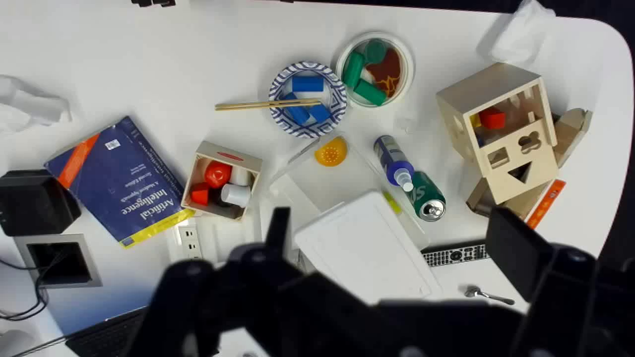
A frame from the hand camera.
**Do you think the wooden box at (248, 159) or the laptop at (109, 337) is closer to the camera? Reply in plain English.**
The closer one is the wooden box.

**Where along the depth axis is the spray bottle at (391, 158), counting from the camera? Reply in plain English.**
About 68.5 centimeters from the camera.

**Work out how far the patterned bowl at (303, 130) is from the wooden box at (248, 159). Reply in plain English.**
Looks like 13.3 centimeters.

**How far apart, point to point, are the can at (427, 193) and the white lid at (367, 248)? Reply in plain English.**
Estimated: 16.5 centimeters.

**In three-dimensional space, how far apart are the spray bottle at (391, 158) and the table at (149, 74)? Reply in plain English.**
I get 48.5 centimeters.

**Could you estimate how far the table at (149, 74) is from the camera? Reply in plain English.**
68.9 centimeters or so.

